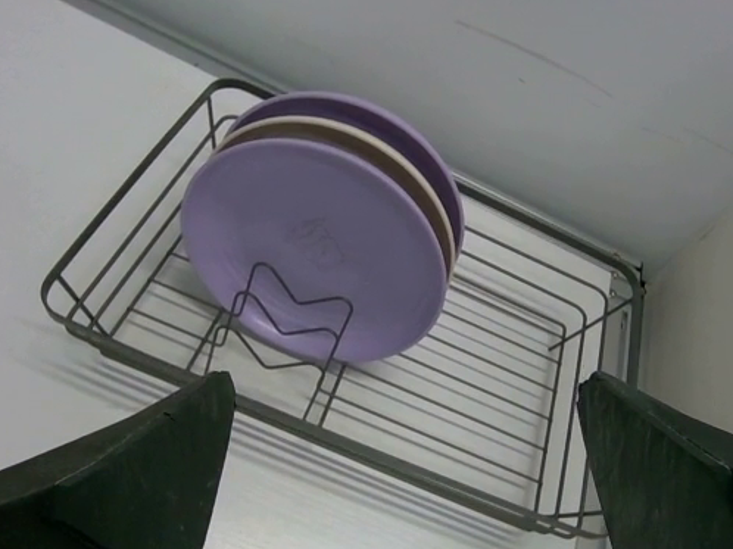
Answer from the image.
**Find the depth of the surface at (698, 451). [cm] Use a full sentence.**
From where the picture was taken, the surface at (698, 451) is about 9 cm away.

**Find the depth of the cream plate at pixel (414, 175). [cm] Use a full sentence.**
From where the picture was taken, the cream plate at pixel (414, 175) is about 37 cm away.

**Find the depth of the lavender plate at pixel (311, 237). [cm] Use a full sentence.**
From where the picture was taken, the lavender plate at pixel (311, 237) is about 41 cm away.

**Find the depth of the surface at (549, 373). [cm] Use a full sentence.**
From where the picture was taken, the surface at (549, 373) is about 55 cm away.

